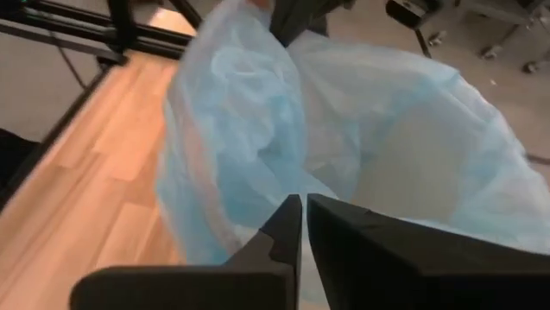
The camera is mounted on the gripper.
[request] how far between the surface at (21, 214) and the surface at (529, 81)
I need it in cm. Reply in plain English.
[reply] In the real scene, the surface at (21, 214) and the surface at (529, 81) are separated by 361.7 cm, point to point.
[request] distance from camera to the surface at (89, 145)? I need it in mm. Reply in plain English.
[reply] Relative to the camera, the surface at (89, 145) sits at a depth of 453 mm.
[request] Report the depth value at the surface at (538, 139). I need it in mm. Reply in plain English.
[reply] The surface at (538, 139) lies at roughly 2086 mm from the camera.
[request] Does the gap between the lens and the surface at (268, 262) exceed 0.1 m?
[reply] No.
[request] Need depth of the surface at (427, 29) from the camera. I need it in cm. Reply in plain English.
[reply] The camera is separated from the surface at (427, 29) by 284.9 cm.
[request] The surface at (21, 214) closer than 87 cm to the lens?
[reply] Yes.
